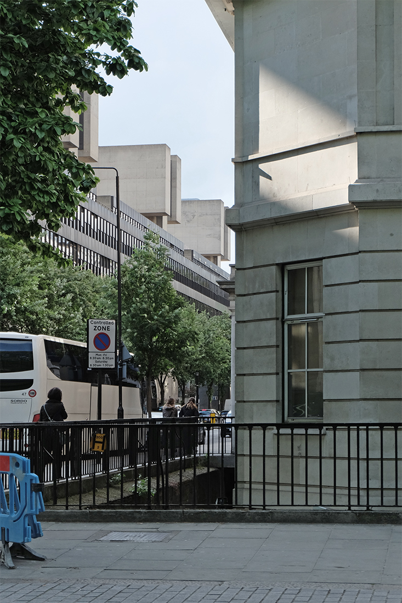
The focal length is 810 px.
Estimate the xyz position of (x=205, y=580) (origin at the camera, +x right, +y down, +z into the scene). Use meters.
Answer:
(0.04, 2.32, 6.74)

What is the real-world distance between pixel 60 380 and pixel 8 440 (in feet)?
49.5

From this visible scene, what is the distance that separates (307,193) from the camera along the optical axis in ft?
39.7

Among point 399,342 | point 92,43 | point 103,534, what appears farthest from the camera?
point 92,43

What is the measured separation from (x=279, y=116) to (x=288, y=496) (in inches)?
230

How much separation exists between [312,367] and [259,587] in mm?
5981

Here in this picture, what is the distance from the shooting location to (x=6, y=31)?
13.5 m

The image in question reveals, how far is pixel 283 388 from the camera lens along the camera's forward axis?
491 inches

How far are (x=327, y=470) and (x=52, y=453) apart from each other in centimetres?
388

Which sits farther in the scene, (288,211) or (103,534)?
(288,211)

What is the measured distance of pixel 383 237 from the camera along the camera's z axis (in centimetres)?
1129

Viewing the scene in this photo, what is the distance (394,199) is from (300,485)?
4.34 m

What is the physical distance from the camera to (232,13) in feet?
48.9

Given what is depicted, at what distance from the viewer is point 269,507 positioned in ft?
38.7

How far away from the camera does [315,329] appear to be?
12180 mm

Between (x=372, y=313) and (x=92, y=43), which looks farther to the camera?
(x=92, y=43)

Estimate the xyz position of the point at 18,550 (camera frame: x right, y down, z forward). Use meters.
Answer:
(-1.72, 2.35, 7.68)

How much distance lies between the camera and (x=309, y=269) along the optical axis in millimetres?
12312

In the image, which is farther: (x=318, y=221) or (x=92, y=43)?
(x=92, y=43)

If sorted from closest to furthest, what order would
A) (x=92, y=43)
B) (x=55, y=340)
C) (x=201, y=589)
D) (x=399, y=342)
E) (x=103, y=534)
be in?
(x=201, y=589)
(x=103, y=534)
(x=399, y=342)
(x=92, y=43)
(x=55, y=340)

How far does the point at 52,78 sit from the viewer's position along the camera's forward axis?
44.5ft

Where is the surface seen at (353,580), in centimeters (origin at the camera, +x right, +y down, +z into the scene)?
(124, 226, 659)

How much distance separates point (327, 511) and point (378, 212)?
14.0 feet
